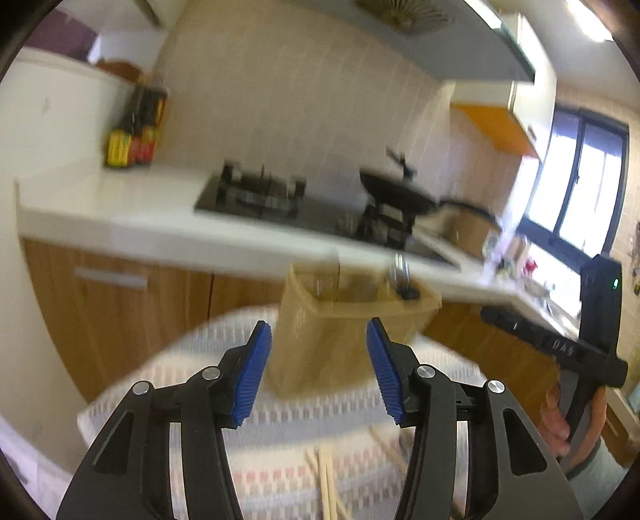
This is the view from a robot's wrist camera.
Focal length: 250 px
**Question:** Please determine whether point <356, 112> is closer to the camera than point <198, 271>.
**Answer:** No.

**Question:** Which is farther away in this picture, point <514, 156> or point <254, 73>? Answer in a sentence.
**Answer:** My answer is point <514, 156>.

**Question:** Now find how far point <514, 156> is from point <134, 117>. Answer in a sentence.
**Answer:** They're about 178.8 centimeters apart.

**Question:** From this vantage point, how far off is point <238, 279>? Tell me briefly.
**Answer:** Maybe 36.4 centimeters.

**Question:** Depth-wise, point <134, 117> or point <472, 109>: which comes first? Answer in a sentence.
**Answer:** The nearer one is point <134, 117>.

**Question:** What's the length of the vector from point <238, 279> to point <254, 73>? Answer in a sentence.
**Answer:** The distance is about 74.6 centimeters.

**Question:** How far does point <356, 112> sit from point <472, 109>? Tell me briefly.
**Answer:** Approximately 60.6 centimeters.

